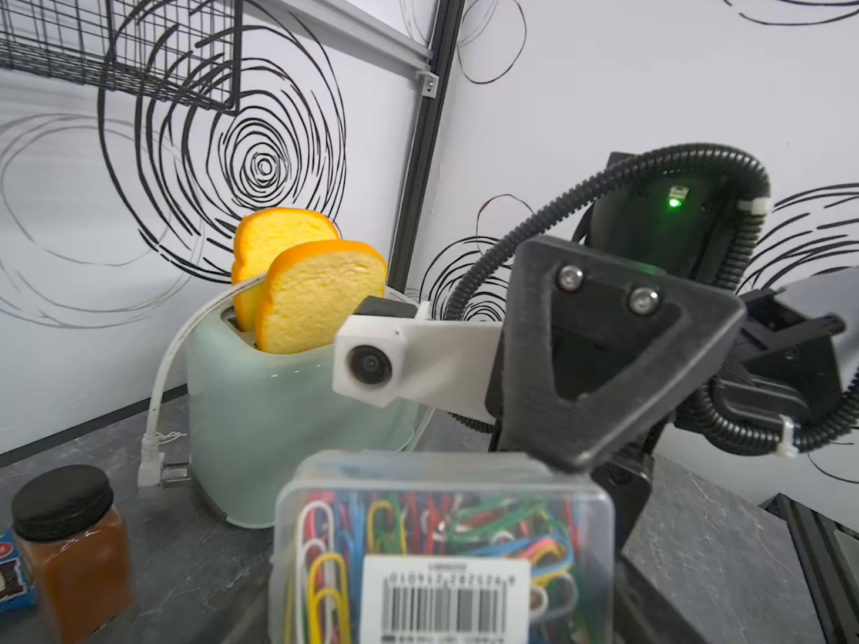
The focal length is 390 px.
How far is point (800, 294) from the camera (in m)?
0.199
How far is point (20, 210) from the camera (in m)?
0.334
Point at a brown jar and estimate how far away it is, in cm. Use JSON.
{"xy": [69, 528], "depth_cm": 22.2}
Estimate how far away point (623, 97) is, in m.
0.570
